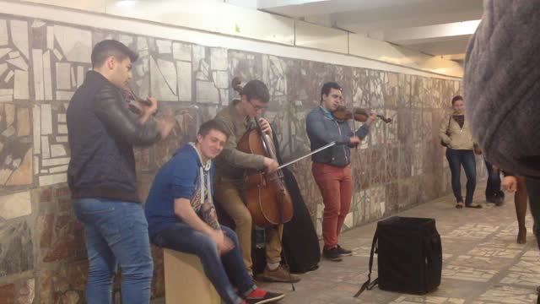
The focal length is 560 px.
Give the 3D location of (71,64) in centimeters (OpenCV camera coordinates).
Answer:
(-121, -53, 340)

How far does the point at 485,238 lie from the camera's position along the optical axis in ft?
19.1

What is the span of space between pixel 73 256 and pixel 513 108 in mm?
3272

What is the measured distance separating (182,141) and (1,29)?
1547 millimetres

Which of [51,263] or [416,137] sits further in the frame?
[416,137]

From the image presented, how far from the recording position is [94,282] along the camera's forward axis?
3080 millimetres

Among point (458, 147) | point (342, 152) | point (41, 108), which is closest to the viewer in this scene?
point (41, 108)

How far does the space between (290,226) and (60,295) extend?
1.90 metres

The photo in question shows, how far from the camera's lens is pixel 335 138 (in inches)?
195

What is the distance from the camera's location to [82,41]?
3.45 m

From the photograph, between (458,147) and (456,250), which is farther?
(458,147)

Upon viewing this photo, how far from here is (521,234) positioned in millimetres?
5445

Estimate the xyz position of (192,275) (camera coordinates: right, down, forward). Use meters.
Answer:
(-0.45, 0.72, 3.28)

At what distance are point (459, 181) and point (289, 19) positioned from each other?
392 centimetres

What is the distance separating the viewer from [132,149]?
10.2 feet

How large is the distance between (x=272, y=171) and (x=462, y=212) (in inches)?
173

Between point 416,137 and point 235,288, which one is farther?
point 416,137

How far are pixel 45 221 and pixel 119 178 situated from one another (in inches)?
26.2

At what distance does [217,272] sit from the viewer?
126 inches

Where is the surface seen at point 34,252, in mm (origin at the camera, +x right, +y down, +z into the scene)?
(-1365, 579, 3234)

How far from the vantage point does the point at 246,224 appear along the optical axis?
13.3 ft

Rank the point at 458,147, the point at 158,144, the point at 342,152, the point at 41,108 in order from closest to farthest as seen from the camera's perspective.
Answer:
the point at 41,108 < the point at 158,144 < the point at 342,152 < the point at 458,147

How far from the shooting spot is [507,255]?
5059 millimetres
